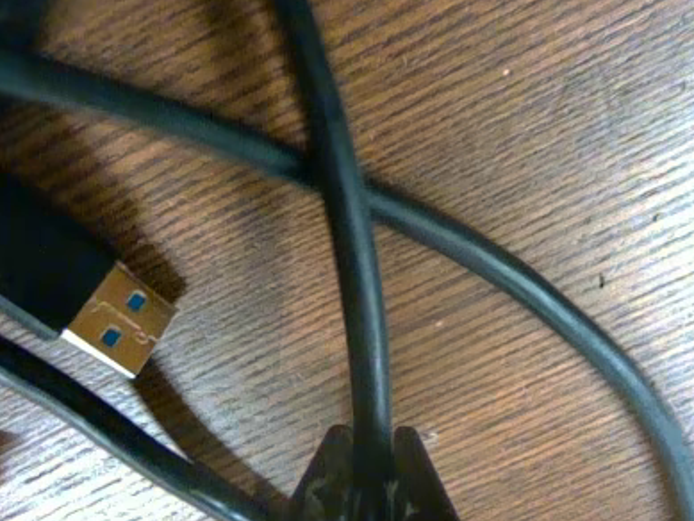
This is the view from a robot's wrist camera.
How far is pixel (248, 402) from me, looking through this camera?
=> roughly 10.2 cm
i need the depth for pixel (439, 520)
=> roughly 6.5 cm
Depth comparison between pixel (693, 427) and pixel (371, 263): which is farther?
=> pixel (693, 427)
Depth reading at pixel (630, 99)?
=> roughly 8.4 cm
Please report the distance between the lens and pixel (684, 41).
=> roughly 8.1 cm
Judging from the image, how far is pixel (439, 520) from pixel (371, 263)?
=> roughly 3.8 cm
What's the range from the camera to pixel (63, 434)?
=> roughly 10.4 cm
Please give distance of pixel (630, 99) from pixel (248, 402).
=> roughly 7.9 cm
